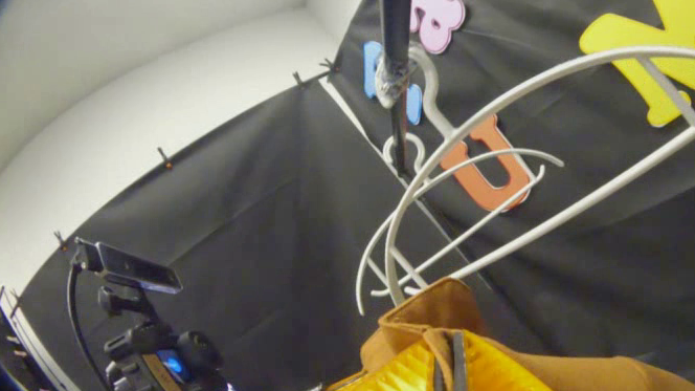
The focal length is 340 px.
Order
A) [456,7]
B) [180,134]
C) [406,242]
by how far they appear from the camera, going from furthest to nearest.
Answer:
[180,134] → [406,242] → [456,7]

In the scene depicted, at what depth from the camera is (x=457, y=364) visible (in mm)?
108

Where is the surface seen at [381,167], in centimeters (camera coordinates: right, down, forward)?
(12.5, -11.9, 125.4)

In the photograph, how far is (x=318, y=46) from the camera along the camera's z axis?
216.5 cm

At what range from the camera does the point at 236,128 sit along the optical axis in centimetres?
131.9

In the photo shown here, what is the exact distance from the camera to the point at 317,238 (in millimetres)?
1198

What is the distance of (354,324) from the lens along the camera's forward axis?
3.668 feet

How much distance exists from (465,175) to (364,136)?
1.671 feet

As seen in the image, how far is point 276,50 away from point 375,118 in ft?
4.441

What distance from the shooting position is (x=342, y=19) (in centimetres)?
199.2

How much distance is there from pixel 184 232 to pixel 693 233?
1.625 metres

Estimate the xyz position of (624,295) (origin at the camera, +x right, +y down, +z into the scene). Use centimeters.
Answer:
(73.8, 32.4, 65.7)

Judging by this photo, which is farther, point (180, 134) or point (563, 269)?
point (180, 134)

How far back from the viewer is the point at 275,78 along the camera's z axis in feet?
6.887

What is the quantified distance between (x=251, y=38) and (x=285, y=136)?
151.5cm

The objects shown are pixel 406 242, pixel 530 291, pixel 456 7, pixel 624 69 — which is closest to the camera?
pixel 624 69

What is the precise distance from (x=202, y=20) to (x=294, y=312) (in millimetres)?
2267

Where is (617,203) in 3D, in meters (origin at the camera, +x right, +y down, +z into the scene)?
(0.627, 0.021, 0.609)

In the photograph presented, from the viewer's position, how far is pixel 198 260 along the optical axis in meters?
1.210

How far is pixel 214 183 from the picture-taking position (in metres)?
1.272

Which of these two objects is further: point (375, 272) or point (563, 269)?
point (375, 272)

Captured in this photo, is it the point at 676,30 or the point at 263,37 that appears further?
the point at 263,37

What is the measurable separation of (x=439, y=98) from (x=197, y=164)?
38.34 inches
